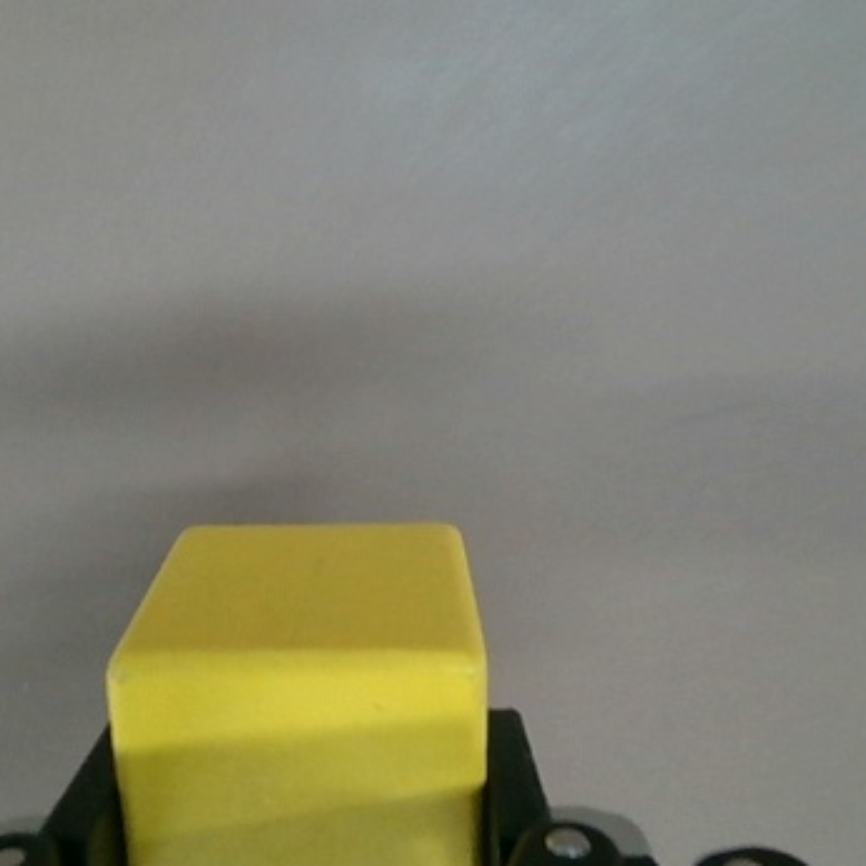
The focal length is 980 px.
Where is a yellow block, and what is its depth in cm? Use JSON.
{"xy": [297, 666], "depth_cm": 12.4}
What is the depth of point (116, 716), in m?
0.13
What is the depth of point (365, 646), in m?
0.13
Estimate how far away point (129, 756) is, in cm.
12.8
